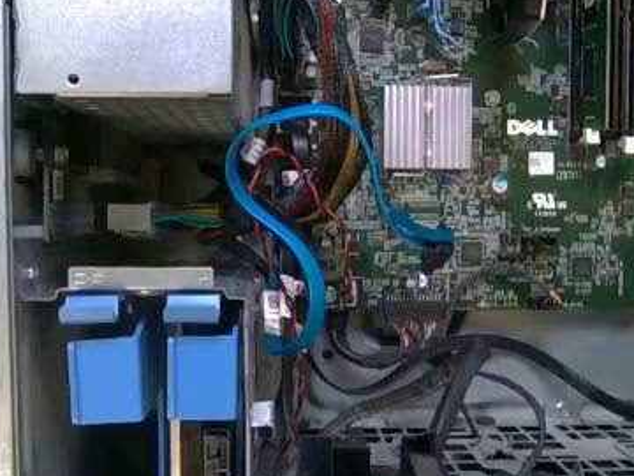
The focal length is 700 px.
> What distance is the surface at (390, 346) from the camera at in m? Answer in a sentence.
Looking through the camera, the surface at (390, 346) is about 0.35 m away.
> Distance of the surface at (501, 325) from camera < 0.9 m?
Yep.
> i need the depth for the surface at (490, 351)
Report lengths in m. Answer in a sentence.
The surface at (490, 351) lies at roughly 0.36 m from the camera.
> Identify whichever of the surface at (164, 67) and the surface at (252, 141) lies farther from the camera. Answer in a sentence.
In terms of distance to the camera, between the surface at (164, 67) and the surface at (252, 141) the larger belongs to the surface at (252, 141).
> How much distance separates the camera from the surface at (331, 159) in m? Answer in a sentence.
The surface at (331, 159) has a depth from the camera of 0.29 m.
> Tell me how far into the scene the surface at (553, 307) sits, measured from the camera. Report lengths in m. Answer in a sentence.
The z-distance from the camera to the surface at (553, 307) is 0.35 m.
